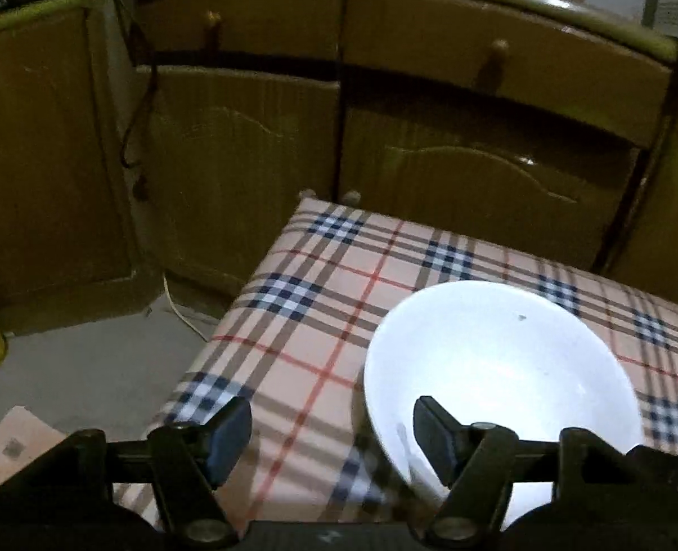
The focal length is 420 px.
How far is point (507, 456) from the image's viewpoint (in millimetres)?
82

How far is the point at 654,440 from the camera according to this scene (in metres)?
0.205

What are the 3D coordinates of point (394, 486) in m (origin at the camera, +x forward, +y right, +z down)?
(0.185, 0.027, 0.102)

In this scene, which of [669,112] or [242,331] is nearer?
[242,331]

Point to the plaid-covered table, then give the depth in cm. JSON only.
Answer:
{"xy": [335, 286], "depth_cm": 29.4}

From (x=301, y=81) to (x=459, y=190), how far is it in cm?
23.6

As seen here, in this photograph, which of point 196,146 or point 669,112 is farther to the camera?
point 196,146

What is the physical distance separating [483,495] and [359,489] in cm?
13.1

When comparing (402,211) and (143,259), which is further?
(143,259)

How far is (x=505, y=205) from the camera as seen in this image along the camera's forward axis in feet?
1.574

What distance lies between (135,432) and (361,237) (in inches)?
22.58

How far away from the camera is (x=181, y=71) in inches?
20.90

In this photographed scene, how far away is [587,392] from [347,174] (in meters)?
0.419

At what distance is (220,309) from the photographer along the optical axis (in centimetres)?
81.0

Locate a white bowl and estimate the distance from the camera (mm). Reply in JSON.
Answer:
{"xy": [498, 370], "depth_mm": 220}

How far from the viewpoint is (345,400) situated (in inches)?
8.73

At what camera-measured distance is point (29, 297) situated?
2.304 ft

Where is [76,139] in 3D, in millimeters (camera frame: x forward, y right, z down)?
(579, -436, -238)

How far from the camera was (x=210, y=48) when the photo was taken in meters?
0.494
